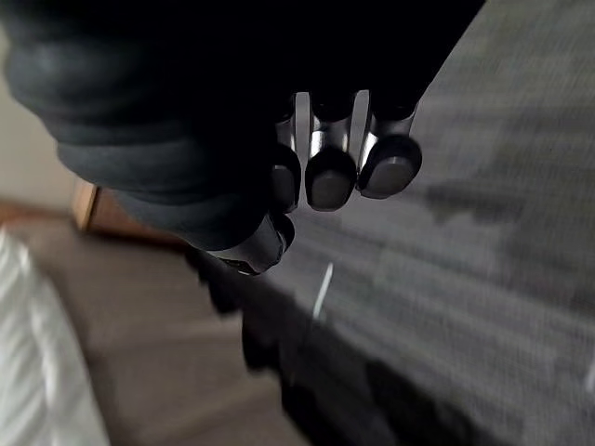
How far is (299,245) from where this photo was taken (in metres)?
0.820

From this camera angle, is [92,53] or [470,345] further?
[470,345]

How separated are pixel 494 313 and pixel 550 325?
0.078 m

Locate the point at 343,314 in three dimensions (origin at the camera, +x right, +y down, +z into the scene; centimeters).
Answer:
(13.3, 20.1, 69.7)

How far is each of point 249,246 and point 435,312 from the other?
0.587 meters

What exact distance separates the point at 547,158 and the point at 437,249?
0.232 m

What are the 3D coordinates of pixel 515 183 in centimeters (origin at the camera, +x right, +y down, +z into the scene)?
(39.9, -8.9, 49.7)

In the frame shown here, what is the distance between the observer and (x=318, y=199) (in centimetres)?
11.9

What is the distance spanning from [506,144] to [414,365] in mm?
462

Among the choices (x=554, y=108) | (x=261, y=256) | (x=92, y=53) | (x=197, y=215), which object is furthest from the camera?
(x=554, y=108)

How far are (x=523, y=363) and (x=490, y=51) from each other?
22.70 inches

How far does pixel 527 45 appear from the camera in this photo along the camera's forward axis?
0.500m

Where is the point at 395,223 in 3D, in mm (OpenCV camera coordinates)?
(240, -23, 640)

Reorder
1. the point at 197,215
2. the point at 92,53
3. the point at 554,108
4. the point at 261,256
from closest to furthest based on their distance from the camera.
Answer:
the point at 92,53, the point at 197,215, the point at 261,256, the point at 554,108

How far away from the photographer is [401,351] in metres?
0.598

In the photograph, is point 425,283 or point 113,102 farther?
point 425,283

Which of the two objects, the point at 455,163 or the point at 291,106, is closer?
the point at 291,106

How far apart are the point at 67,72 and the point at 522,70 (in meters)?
0.705

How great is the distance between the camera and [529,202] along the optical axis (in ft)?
1.581

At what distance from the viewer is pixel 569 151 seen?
1.482 ft

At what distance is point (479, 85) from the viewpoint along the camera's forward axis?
54.9 cm

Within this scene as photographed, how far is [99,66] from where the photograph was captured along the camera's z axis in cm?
4.1

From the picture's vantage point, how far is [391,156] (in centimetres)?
11.0
